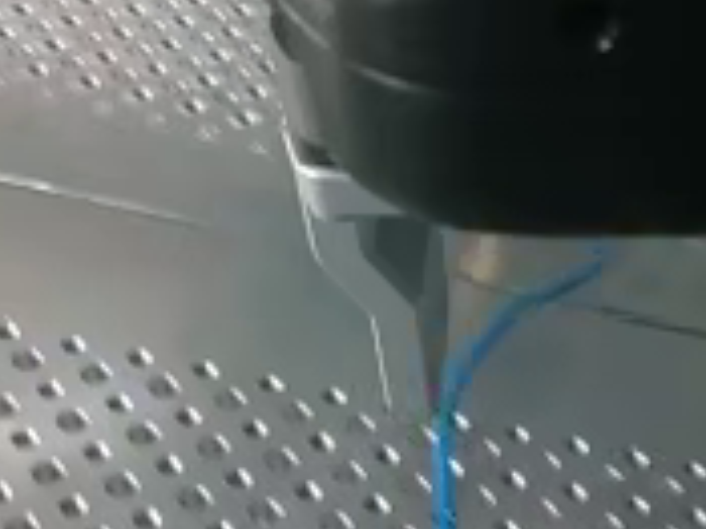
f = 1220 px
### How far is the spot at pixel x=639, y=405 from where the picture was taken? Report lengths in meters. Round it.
Roughly 0.41 m from the viewpoint.

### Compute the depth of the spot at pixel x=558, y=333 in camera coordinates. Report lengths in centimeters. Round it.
Roughly 43 cm.

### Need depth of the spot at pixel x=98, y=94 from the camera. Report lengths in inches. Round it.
Roughly 20 in.

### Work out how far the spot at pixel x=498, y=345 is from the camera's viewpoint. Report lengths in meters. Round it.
0.42 m from the camera.

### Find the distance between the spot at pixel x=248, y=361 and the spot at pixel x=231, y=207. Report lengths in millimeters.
Just about 78 mm.

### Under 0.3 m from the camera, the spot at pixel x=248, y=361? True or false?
False.

